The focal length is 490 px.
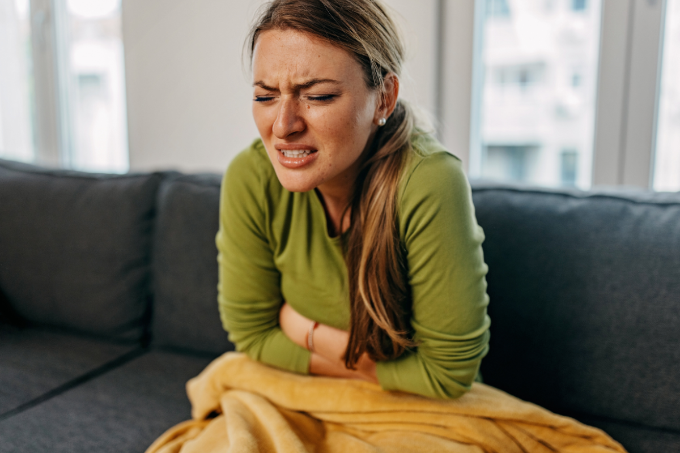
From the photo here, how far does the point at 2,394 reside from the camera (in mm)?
1008

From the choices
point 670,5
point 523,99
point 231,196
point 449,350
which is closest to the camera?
point 449,350

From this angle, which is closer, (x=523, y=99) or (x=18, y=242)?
(x=18, y=242)

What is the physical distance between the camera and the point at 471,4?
1.45 m

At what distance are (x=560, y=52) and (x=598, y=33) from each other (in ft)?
0.41

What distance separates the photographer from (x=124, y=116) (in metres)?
2.30

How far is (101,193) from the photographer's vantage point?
134 centimetres

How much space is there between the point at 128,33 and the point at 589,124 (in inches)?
66.9

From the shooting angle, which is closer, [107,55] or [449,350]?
[449,350]

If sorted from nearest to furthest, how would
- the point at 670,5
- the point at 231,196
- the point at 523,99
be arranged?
1. the point at 231,196
2. the point at 670,5
3. the point at 523,99

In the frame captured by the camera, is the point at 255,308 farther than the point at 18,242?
No

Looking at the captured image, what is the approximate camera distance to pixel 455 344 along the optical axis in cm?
79

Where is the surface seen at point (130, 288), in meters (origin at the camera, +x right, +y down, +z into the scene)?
(-0.55, 0.16, 1.30)

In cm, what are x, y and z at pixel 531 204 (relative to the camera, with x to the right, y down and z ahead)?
(39, -4, 100)

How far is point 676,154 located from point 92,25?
2.37m

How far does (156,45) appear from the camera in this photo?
1.88 meters

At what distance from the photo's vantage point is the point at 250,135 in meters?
1.73

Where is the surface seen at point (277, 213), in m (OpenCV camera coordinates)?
(-0.12, -0.03, 0.93)

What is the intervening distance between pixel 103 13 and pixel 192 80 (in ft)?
2.53

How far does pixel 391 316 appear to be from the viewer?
0.84 m

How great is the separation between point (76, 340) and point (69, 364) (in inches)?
5.9

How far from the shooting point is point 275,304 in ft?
3.16

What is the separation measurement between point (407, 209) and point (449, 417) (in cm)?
35
